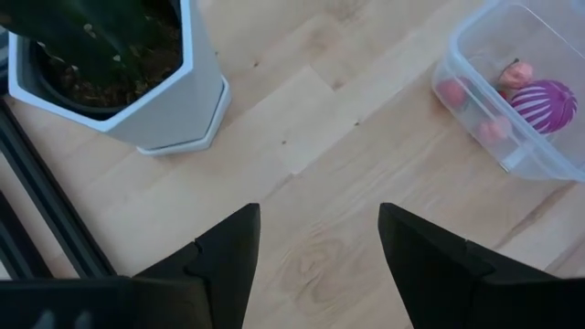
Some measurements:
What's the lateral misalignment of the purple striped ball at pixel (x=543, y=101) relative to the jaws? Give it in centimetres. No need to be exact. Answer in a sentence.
Compared with the fingertips, the purple striped ball at pixel (x=543, y=101) sits off to the side by 23 cm to the right.
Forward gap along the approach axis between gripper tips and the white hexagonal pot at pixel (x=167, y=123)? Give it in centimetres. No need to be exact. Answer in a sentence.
Along the gripper's pointing direction, the white hexagonal pot at pixel (x=167, y=123) lies ahead of the fingertips by 15 cm.
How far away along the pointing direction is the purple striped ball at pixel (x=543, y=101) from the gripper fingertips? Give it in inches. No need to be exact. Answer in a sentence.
The purple striped ball at pixel (x=543, y=101) lies ahead of the gripper tips, along the gripper axis, by 8 in.
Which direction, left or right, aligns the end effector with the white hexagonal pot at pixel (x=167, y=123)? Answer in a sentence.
The side of the gripper that the white hexagonal pot at pixel (x=167, y=123) is on is the left.
